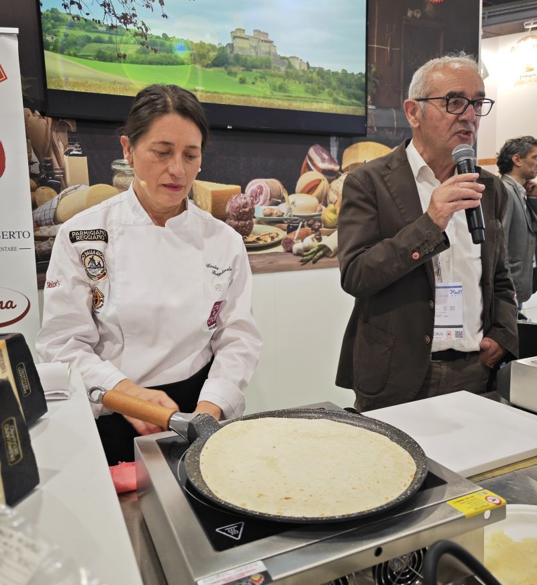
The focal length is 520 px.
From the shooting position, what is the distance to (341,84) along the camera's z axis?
332 cm

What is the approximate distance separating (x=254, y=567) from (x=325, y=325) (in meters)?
2.92

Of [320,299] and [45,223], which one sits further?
[320,299]

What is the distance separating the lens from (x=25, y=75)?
2.46 metres

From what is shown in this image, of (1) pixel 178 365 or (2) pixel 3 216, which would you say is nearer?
(1) pixel 178 365

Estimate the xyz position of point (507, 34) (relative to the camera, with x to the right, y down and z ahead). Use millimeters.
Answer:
(2972, -3205, 6461)

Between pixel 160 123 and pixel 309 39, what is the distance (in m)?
2.09

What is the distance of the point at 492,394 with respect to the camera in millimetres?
1537

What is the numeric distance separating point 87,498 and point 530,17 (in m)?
7.19

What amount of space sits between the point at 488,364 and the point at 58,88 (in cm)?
227

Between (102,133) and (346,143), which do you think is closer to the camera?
(102,133)

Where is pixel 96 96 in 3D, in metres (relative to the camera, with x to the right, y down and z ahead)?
(-0.86, -0.98, 2.60)

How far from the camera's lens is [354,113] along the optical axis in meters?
3.38

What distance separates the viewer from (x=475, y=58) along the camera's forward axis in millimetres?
3811

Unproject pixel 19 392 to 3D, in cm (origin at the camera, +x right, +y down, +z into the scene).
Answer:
(-34, 14, 71)

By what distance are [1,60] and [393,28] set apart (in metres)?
2.45

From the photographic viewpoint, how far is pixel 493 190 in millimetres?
1973

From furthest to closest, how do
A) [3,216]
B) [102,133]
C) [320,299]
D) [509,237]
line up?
[509,237] > [320,299] > [102,133] > [3,216]

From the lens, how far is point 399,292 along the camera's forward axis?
1801 mm

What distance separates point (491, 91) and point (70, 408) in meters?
7.00

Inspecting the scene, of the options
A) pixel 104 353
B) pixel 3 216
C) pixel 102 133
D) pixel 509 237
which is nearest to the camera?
pixel 104 353

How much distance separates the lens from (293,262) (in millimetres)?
3312

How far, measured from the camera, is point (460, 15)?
3686mm
